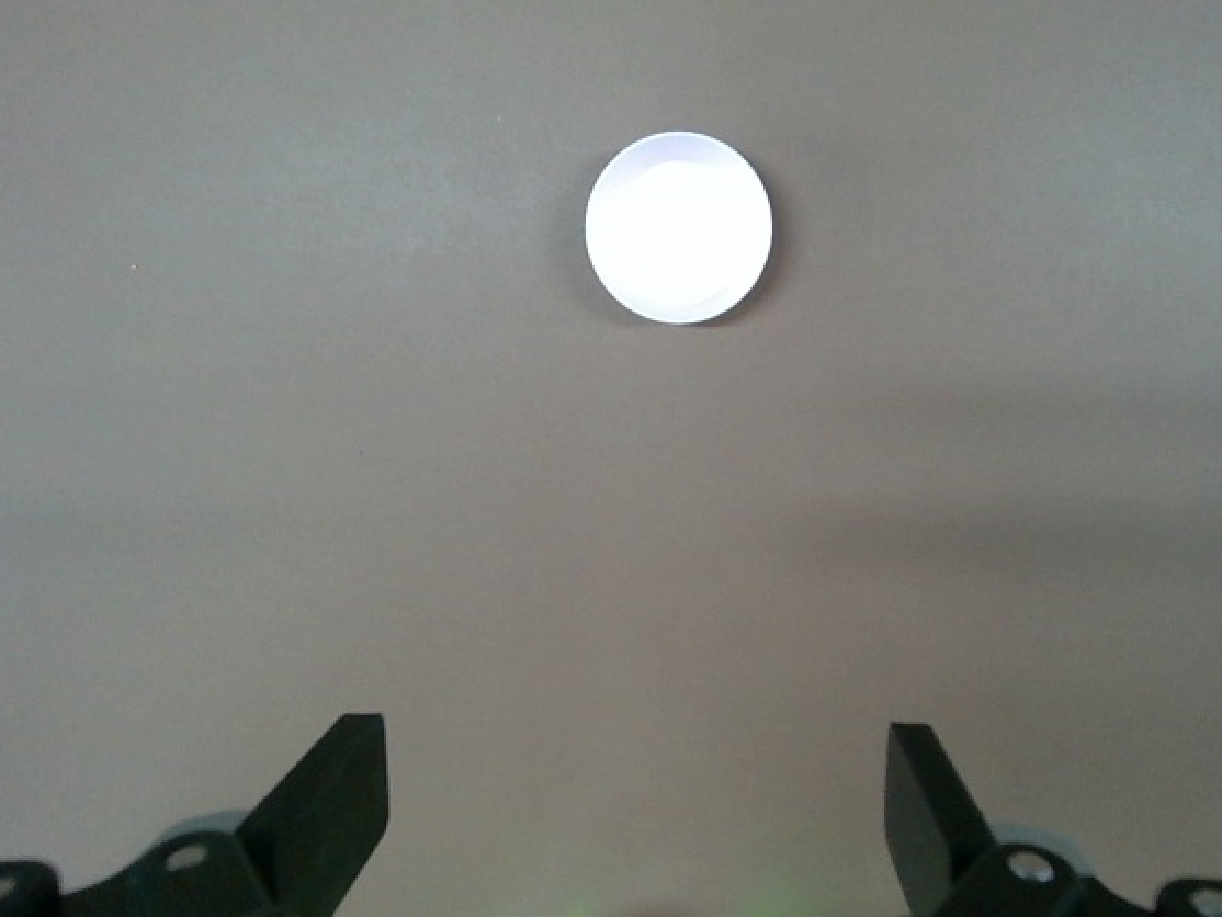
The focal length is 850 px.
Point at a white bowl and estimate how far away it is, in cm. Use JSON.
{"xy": [676, 209], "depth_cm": 57.3}
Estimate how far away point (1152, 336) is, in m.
0.584
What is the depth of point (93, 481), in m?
0.632
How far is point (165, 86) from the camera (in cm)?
57.9
